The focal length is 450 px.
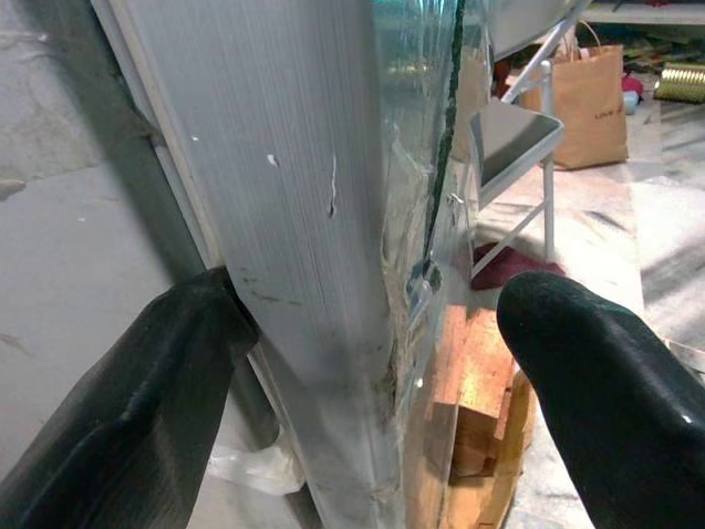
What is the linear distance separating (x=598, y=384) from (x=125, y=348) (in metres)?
0.072

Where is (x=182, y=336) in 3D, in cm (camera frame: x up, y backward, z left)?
(-1.1, -7.0, 2.7)

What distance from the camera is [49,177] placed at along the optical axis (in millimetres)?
78

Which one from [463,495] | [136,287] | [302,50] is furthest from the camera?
[463,495]

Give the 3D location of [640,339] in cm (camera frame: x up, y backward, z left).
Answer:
(-1.1, -6.6, -4.3)

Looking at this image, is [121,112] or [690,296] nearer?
[121,112]

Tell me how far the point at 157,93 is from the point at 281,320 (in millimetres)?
45

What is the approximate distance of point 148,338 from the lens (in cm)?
6.9

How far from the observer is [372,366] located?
0.100 meters

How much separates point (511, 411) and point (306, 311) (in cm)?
82.5

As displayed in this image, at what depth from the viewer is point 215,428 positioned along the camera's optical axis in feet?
0.279

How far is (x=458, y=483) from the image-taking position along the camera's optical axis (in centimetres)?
76.3

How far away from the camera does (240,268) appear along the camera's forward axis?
0.083 m

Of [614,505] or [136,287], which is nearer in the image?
[614,505]

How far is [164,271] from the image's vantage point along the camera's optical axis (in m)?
0.089

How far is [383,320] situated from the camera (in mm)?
91

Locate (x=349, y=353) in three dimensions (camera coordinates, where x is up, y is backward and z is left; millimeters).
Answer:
(-19, -94, 1)

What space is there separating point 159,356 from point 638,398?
6.8 cm

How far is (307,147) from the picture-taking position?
68mm

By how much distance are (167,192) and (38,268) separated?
36mm

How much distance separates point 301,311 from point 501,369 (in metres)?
0.684

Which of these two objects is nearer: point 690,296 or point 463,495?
point 463,495

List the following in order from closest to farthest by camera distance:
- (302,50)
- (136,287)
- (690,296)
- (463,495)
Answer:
(302,50), (136,287), (463,495), (690,296)
